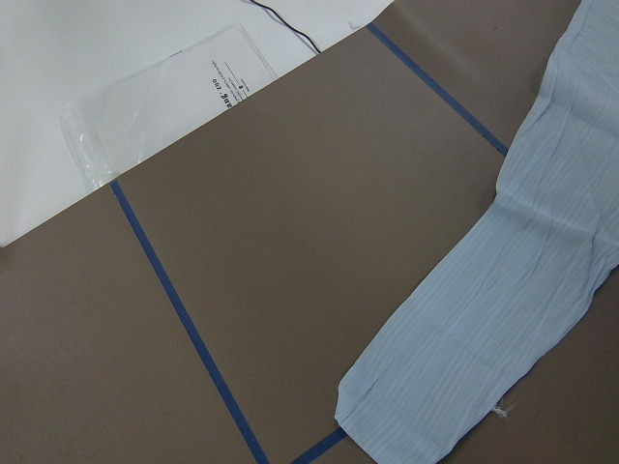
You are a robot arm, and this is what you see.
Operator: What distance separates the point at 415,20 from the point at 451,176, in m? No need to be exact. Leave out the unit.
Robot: 0.24
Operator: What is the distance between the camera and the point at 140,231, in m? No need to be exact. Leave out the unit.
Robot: 0.54
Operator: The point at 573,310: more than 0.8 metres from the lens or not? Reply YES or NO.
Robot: NO
